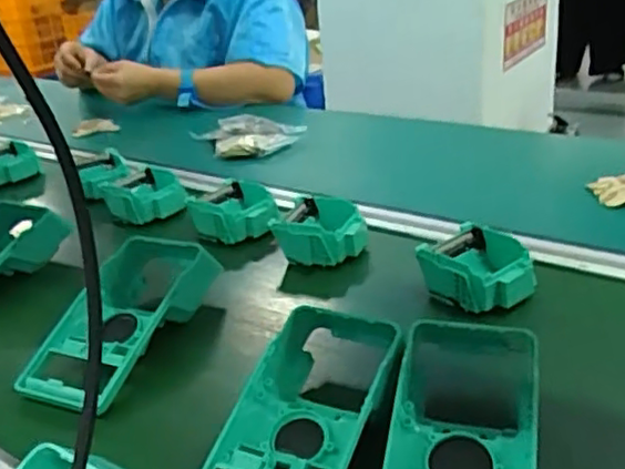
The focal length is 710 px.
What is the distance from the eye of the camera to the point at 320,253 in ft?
2.17

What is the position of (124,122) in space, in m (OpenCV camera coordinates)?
(-0.311, -0.185, 1.166)

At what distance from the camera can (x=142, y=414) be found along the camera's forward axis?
50.9 cm

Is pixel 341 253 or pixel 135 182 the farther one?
pixel 135 182

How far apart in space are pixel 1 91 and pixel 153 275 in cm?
87.1

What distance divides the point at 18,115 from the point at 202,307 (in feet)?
2.56

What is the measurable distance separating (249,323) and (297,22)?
778 mm

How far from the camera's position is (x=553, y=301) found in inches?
22.91

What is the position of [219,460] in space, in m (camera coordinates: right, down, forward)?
(-0.055, 0.135, 0.422)

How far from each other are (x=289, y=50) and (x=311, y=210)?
54.4 centimetres

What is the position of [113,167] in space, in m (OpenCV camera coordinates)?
(-0.256, -0.086, 0.906)

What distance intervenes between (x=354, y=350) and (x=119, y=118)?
0.80 meters

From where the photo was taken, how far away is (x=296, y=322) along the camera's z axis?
50.3cm

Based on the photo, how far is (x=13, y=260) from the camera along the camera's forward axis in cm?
67.0

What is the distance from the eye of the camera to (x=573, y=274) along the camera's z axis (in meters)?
0.62

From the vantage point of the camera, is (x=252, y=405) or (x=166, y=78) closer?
(x=252, y=405)

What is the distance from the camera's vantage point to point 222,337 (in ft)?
1.91

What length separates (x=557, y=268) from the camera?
0.63m

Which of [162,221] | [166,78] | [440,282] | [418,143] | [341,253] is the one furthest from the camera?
[166,78]

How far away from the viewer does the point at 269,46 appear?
1171 millimetres

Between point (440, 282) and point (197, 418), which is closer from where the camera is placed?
point (197, 418)

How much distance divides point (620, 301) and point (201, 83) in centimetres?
83.1

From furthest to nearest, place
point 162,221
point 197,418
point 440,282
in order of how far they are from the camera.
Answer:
point 162,221
point 440,282
point 197,418
